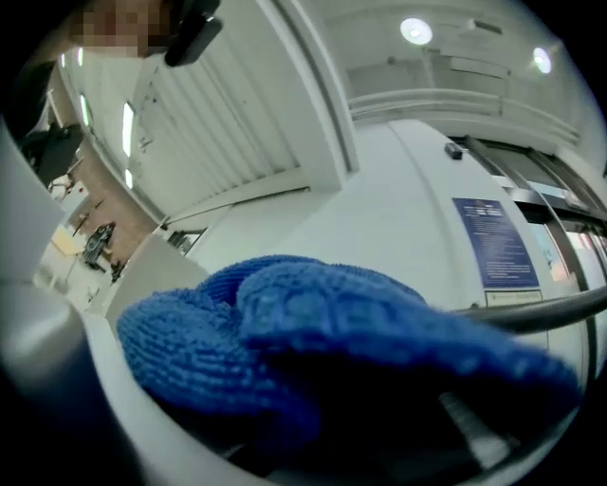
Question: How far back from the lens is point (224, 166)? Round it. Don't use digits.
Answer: One hundred thirty-nine centimetres

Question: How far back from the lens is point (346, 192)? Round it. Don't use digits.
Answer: Eighty-seven centimetres

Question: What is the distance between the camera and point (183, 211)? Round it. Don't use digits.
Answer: Two hundred seventy-two centimetres

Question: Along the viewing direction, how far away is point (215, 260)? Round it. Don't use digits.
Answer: Ninety-six centimetres

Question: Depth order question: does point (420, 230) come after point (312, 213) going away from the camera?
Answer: No

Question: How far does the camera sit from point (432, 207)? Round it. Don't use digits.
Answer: Fifty-four centimetres

